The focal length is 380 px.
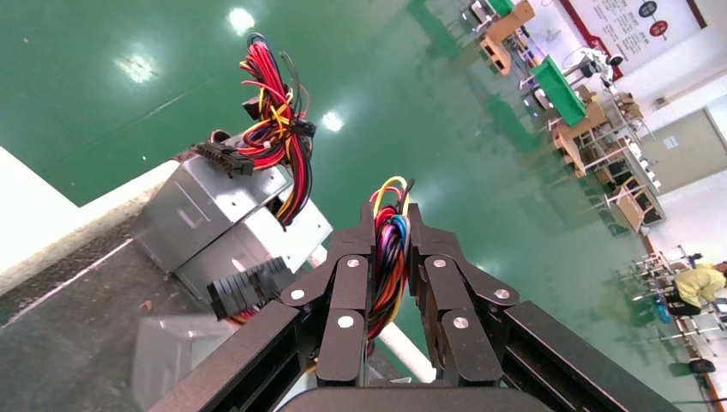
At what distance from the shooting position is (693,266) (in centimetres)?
552.6

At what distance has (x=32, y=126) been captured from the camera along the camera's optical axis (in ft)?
3.58

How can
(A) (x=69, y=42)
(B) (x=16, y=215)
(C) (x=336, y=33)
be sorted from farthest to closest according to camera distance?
(C) (x=336, y=33), (A) (x=69, y=42), (B) (x=16, y=215)

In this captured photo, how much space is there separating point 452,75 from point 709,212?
5003 millimetres

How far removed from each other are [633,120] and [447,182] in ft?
14.87

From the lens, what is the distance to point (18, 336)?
304 millimetres

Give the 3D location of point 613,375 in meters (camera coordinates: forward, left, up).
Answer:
(0.074, -0.049, -0.033)

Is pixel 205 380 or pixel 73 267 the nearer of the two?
pixel 205 380

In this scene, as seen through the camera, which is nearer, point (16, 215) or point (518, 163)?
point (16, 215)

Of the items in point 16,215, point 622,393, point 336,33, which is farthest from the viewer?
point 336,33

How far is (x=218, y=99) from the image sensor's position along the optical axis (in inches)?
61.69

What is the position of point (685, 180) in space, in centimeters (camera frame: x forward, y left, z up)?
(591.9, -511.2, 47.7)

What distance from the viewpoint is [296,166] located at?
1.131 ft

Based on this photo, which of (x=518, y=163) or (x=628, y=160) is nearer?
(x=518, y=163)

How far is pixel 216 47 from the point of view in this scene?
167.0 cm

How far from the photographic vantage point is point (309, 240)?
0.38m

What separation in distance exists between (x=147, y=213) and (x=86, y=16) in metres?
1.44

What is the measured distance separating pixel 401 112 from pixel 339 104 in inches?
23.89

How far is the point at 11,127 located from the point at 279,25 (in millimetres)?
1488

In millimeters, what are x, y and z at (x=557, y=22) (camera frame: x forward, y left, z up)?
(5108, -2645, 2587)

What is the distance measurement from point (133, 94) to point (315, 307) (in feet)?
5.07

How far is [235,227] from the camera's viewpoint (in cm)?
33.6

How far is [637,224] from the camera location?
5973 mm
